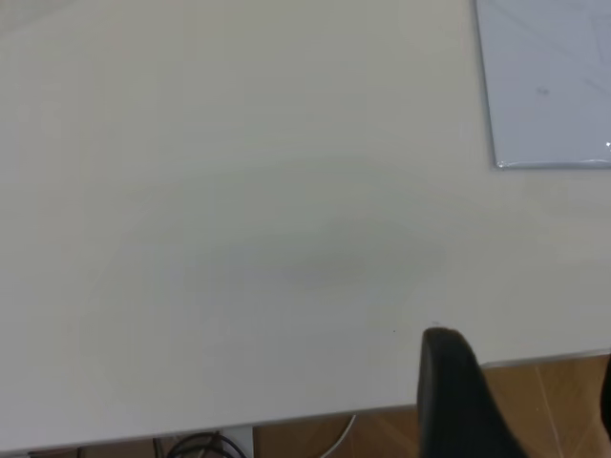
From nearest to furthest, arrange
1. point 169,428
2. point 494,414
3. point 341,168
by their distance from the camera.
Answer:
point 494,414 → point 169,428 → point 341,168

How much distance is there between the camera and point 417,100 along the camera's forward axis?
56.9 cm

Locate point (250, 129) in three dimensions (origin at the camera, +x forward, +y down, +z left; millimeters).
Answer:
(565, -103, 59)

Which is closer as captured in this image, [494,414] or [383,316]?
[494,414]

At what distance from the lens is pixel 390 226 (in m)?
0.52

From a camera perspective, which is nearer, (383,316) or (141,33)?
(383,316)

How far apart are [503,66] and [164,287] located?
0.39 meters

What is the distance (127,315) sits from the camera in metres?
0.49

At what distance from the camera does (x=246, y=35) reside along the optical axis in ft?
2.01

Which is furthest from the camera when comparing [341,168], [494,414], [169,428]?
[341,168]

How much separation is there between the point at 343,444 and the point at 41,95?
0.94 metres

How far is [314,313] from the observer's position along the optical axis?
489mm

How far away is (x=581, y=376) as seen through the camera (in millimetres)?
1314

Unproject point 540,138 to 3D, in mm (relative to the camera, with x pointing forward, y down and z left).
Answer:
(544, -90, -211)

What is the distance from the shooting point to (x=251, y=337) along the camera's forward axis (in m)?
0.48

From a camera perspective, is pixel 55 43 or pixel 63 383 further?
pixel 55 43

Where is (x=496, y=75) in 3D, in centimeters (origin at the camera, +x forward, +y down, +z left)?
(57.5, -15.7, -18.0)

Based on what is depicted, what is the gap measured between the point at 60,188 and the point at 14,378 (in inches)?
6.83

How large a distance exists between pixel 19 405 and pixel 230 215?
8.97 inches

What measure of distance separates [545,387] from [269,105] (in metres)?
1.03

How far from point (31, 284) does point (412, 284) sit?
1.070 ft

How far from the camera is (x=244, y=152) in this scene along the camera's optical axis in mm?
555

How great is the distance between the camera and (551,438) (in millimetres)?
1268
